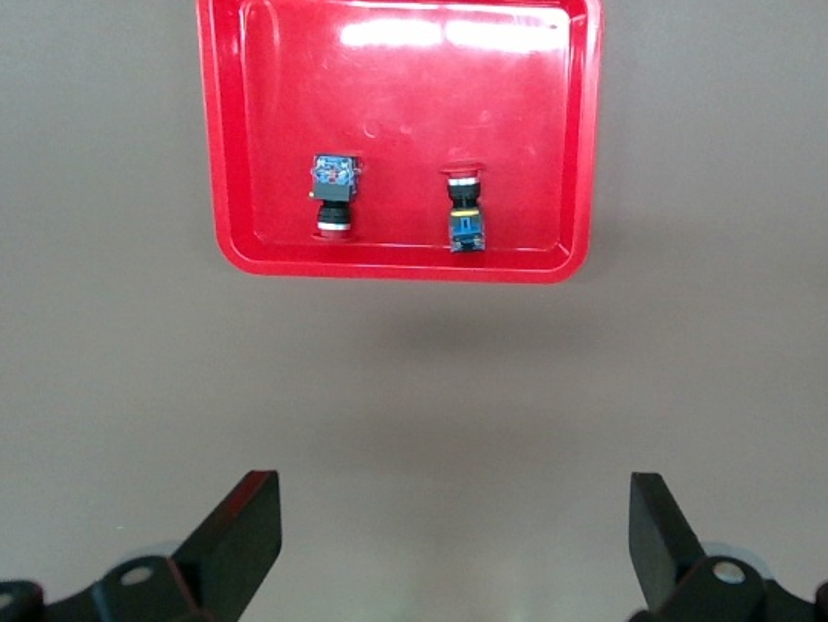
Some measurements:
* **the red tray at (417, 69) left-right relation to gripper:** left
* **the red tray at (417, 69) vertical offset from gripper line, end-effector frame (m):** up: 0.197
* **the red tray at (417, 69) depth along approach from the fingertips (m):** 0.372
